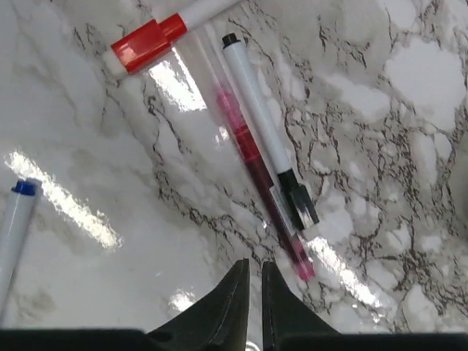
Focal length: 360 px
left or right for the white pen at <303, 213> Right.
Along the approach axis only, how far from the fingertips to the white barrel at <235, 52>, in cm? 9.4 cm.
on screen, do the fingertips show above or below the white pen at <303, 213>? Below.
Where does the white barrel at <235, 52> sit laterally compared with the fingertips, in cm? 1.1 cm left.
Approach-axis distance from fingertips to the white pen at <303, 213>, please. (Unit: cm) 4.8 cm.
